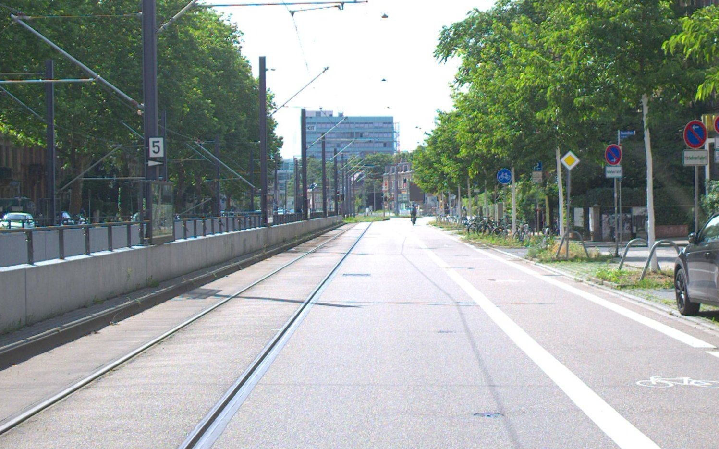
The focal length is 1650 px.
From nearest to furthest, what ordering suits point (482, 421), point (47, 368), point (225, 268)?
point (482, 421)
point (47, 368)
point (225, 268)

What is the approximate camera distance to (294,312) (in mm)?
23910

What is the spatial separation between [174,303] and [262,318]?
4.35 metres

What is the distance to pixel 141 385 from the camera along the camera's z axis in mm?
14356

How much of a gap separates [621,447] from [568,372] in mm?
4941

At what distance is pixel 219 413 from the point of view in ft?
40.8

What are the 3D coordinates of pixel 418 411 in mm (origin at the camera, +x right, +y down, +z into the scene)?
(448, 1423, 12554)

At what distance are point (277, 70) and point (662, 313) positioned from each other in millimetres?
38917

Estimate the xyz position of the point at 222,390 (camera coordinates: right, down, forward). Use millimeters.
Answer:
(-1161, 1391, 13912)

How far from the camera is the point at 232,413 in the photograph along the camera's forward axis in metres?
12.6

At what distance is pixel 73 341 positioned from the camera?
61.5 ft

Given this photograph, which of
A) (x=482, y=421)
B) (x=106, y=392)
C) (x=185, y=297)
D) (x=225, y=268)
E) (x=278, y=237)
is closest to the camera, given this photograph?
(x=482, y=421)

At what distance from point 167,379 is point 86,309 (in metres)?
7.81

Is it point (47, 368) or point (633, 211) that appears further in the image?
point (633, 211)

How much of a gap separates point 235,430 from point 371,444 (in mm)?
1040

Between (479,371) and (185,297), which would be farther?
(185,297)

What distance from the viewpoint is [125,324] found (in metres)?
21.9

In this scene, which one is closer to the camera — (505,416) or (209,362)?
(505,416)

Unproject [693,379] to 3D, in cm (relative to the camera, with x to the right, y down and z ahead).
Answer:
(307, 141, 1503)

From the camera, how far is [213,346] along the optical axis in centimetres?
1830

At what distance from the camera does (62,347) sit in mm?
18131

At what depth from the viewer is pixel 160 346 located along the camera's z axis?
1876cm

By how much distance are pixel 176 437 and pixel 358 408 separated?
2070 millimetres
